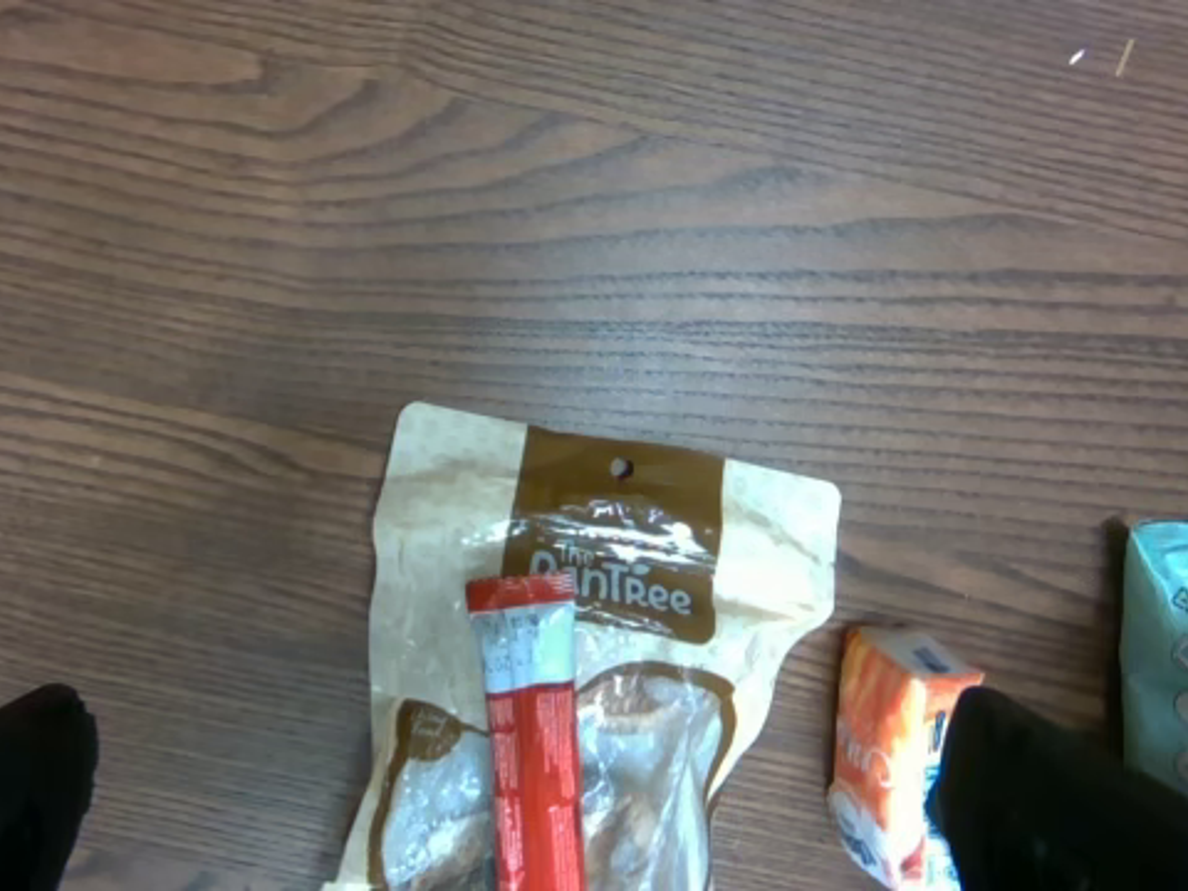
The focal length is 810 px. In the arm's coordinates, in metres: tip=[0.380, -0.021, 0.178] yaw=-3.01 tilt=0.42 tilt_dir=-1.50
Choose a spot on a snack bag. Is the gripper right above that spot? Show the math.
Snack bag: pixel (689, 533)
Spot straight below the gripper: (492, 534)
Offset right in the image ≈ 0.065 m
Offset up in the image ≈ 0.001 m
Image right, in the arm's axes = (cos(yaw), sin(yaw)) = (cos(-3.01), sin(-3.01)) = (-0.991, -0.131)
Image up, in the arm's axes = (-sin(yaw), cos(yaw)) = (0.131, -0.991)
Move = offset right × image right + offset up × image up = 0.065 × (-0.991, -0.131) + 0.001 × (0.131, -0.991) = (-0.064, -0.010) m
Goal = tip + move = (0.380, -0.021) + (-0.064, -0.010) = (0.316, -0.031) m
Distance to move = √((-0.064)² + (-0.010)²) = 0.065 m
Lined up (within 0.02 m)? 0.065 ≥ 0.02, so no
